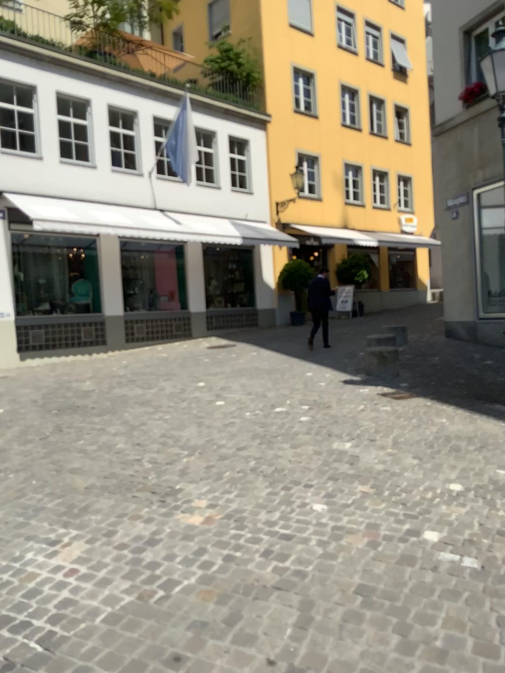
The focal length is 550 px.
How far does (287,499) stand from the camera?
365 centimetres

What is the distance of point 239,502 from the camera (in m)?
3.67

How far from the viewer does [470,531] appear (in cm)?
310

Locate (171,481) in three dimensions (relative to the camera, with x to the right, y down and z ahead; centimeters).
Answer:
(-62, 110, 413)

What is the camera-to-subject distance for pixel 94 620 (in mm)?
2473

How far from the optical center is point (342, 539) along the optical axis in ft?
10.1

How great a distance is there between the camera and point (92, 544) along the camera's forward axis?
316 cm

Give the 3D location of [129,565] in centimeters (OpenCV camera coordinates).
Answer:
(-66, 122, 292)

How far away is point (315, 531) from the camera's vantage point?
126 inches

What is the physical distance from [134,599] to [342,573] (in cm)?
101

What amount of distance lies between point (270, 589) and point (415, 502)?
130 centimetres

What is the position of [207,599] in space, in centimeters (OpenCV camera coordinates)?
(-21, 124, 257)

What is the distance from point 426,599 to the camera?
8.20 feet

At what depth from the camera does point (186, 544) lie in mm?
3131
